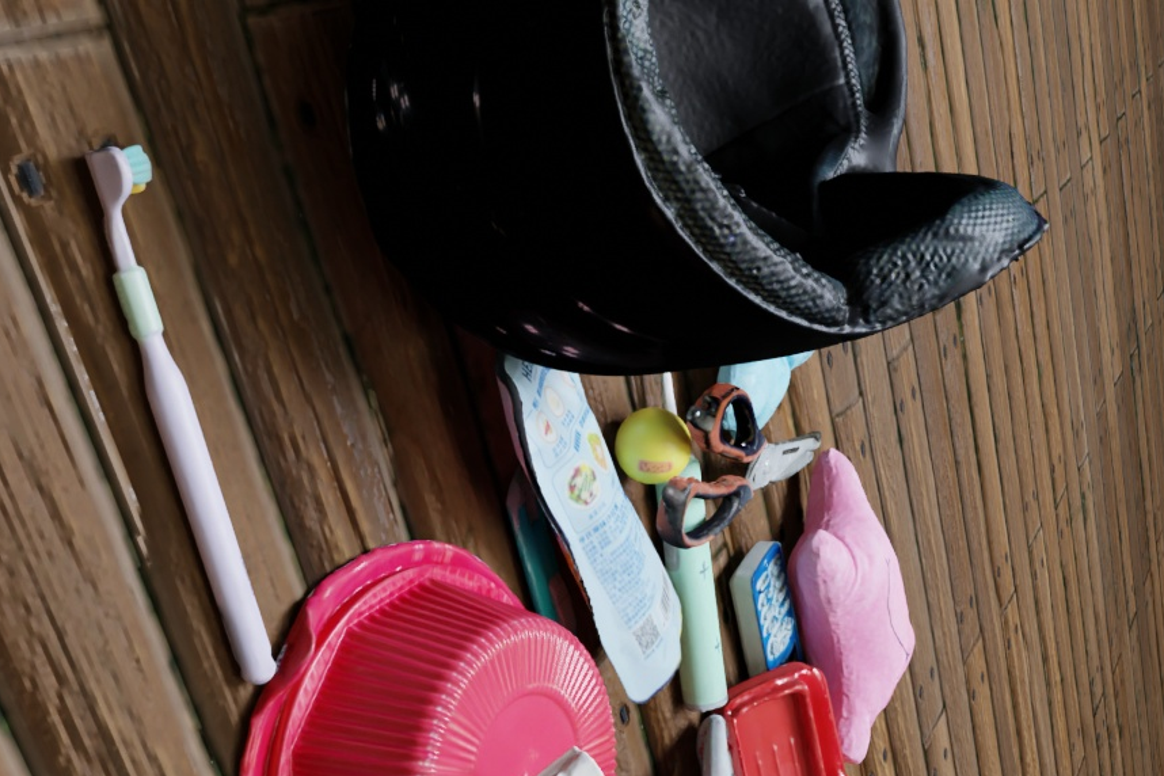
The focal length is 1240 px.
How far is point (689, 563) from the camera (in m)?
0.678
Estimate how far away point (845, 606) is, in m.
0.795
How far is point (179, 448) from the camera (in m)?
0.411
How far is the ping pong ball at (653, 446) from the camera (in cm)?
65.1
